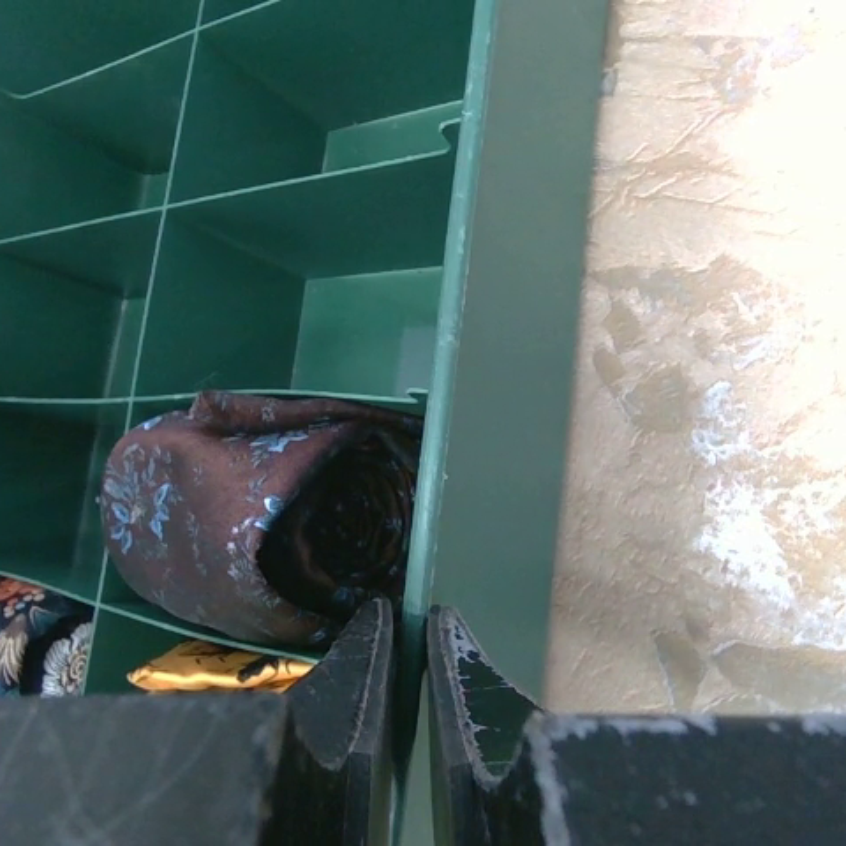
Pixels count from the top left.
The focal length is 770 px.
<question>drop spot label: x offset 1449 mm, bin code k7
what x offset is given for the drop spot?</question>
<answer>1449 mm</answer>
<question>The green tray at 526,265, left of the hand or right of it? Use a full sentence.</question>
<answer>The side of the gripper that the green tray at 526,265 is on is the right.</answer>
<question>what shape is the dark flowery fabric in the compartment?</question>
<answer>a rolled-up cylinder</answer>
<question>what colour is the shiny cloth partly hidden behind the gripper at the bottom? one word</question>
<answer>yellow</answer>
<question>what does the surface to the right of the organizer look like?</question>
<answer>it's a shiny, beige surface with creases and patchy marks.</answer>
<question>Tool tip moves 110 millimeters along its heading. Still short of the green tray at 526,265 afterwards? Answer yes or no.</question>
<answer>No</answer>
